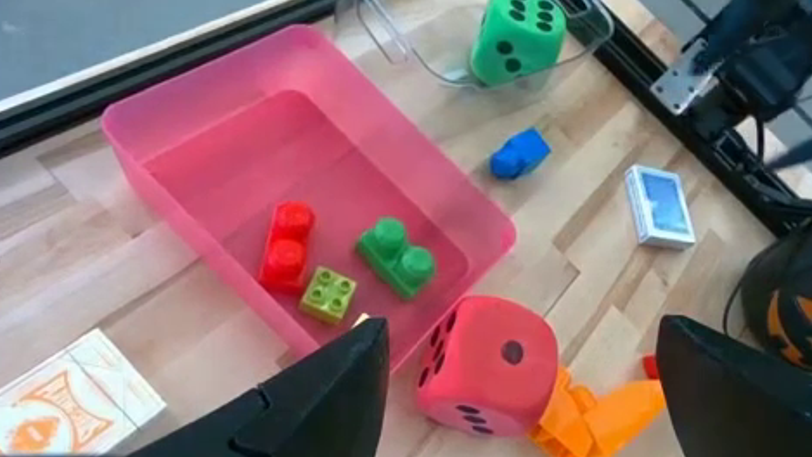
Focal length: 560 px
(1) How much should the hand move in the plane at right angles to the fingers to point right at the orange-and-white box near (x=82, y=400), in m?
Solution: 0.24 m left, 0.14 m down
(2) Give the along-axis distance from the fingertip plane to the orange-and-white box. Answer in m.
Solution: 0.18 m
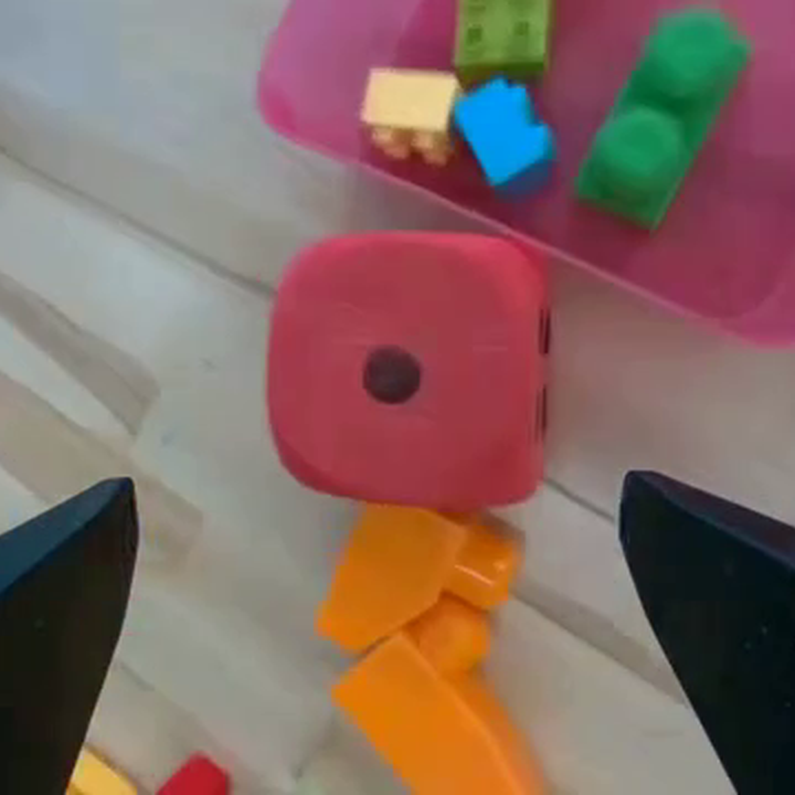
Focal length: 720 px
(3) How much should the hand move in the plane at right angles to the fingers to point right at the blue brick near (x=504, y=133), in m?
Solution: 0.05 m right, 0.05 m up
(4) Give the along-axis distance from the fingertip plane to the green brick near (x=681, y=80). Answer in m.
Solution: 0.14 m
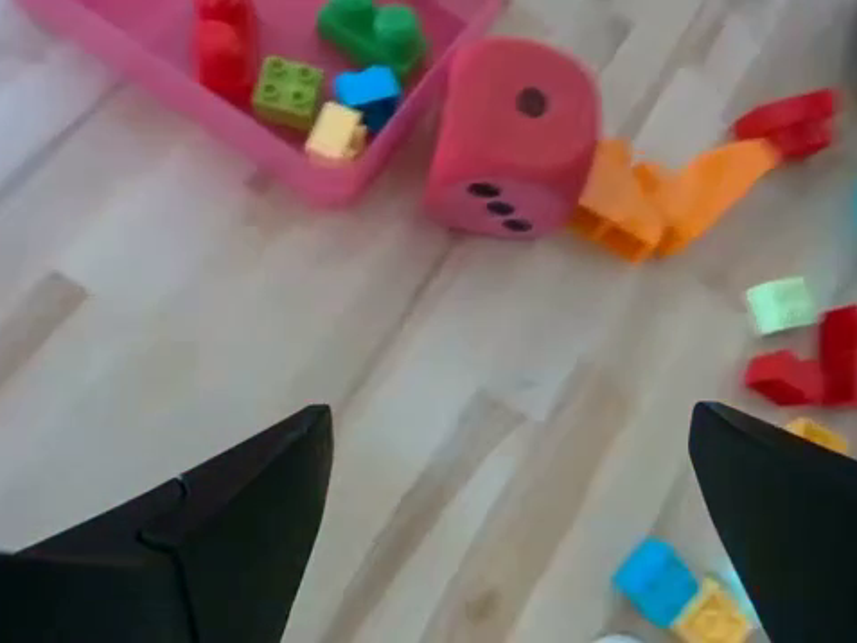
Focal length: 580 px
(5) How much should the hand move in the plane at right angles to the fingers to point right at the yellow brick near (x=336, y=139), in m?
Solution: 0.08 m left, 0.04 m up
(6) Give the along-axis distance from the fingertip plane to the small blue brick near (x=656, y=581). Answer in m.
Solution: 0.15 m
